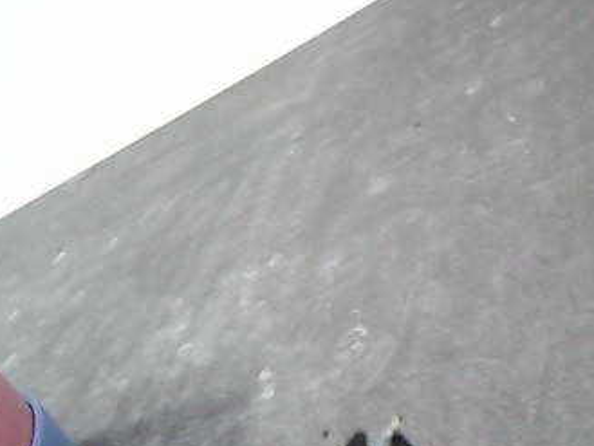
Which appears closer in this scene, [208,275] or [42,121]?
[208,275]

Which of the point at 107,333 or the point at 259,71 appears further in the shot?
the point at 259,71

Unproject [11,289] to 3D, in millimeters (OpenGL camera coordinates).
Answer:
(-250, -60, -746)

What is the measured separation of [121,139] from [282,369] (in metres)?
0.567

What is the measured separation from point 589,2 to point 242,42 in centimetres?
40.1

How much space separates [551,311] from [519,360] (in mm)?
25

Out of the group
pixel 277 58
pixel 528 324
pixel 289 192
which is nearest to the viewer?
pixel 528 324

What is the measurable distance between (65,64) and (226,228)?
386 millimetres

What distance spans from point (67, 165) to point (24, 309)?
11.03 inches

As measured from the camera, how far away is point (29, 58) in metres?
0.866

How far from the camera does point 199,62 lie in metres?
0.839

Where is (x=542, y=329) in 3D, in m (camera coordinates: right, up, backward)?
(0.093, -0.040, -0.301)

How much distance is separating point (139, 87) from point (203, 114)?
91mm

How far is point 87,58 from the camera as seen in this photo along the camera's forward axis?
856mm

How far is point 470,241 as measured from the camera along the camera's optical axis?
0.375m

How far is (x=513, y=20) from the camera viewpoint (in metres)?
0.541

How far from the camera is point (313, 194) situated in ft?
1.718

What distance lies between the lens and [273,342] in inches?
16.30

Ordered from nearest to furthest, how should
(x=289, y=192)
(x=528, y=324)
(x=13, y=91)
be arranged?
(x=528, y=324), (x=289, y=192), (x=13, y=91)

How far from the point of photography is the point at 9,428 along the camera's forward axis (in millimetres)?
309

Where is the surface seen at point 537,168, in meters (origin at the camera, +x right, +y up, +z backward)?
(0.116, 0.027, -0.388)

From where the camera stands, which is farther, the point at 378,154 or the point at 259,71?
the point at 259,71

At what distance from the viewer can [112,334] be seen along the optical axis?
0.543 metres
